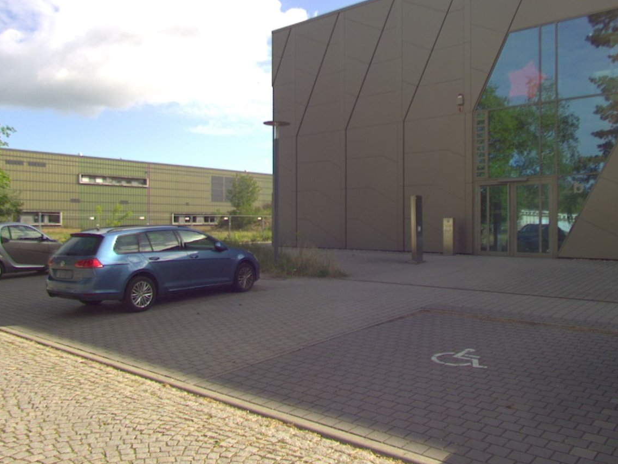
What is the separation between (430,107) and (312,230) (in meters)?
7.19

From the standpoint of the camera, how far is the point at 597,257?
53.9 ft

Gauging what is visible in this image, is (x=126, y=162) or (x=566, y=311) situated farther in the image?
(x=126, y=162)

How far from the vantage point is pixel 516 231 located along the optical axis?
59.2ft

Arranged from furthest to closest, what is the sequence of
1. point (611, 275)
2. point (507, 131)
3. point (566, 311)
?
point (507, 131) → point (611, 275) → point (566, 311)

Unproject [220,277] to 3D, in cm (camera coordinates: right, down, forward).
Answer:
(-180, 89, 1098)

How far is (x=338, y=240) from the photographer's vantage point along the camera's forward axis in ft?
74.5

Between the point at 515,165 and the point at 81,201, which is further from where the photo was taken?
the point at 81,201

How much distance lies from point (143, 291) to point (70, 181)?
229 ft

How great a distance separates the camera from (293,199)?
24215mm

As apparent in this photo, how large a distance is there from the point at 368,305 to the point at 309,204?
565 inches

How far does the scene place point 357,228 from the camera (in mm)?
22080

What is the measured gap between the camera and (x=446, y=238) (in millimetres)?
18762

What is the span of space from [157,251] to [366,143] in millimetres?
13435

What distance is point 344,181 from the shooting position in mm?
22405

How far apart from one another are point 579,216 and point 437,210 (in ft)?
15.6

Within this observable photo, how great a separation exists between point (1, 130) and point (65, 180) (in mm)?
58907

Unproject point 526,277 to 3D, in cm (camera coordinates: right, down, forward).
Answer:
(517, 105, 1296)

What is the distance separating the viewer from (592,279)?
40.4 feet

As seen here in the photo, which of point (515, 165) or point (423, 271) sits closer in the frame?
point (423, 271)

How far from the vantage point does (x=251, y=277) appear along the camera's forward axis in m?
11.7

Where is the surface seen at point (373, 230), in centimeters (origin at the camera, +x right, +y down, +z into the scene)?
(258, -8, 2161)

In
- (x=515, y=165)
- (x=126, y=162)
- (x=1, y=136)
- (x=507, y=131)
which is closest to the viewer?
(x=1, y=136)
